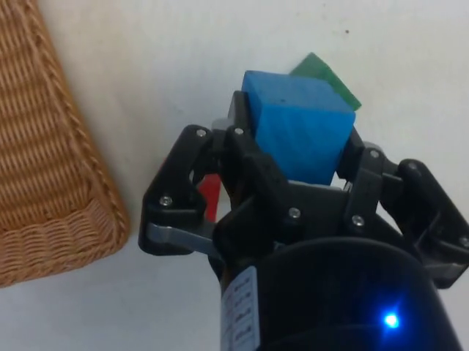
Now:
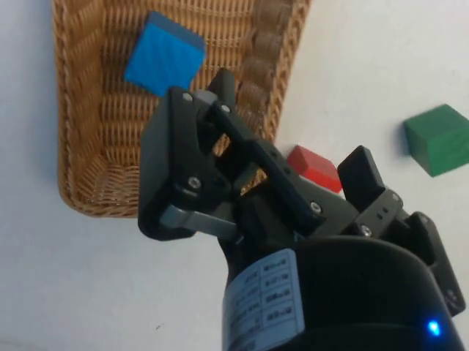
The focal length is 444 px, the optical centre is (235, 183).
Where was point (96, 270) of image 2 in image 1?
[43, 340]
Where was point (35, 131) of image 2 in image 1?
out of view
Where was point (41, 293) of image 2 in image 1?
out of view
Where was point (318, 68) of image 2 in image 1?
[142, 70]
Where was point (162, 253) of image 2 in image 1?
[96, 307]
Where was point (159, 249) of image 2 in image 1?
[91, 304]
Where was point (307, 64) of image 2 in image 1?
[128, 71]
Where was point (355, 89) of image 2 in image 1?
[196, 77]
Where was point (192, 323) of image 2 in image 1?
out of view
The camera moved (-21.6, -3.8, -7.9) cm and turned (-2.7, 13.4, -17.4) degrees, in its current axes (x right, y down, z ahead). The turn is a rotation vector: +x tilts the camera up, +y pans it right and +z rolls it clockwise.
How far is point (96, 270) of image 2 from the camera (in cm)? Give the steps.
Match in image 1: (43, 340)
Lens distortion: small
Corrected for the turn = (43, 340) rotated by (2.7, -13.4, 17.4) degrees = (-135, 249)
Disparity in x = -135 - 96 = -231 px
Pixels from centre = -135 - 235 = -370 px
Depth = (focal length * move right - pixels from centre * move ahead) / disparity = (444 * (-21.6) - (-370) * (-7.9)) / (-231) = (-9590.4 - 2923) / (-231) = -12513.4 / (-231) = 54.2 cm
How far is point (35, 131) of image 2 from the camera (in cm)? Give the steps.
Match in image 1: out of view, so can't triangulate
Depth by eye: about 44.1 cm
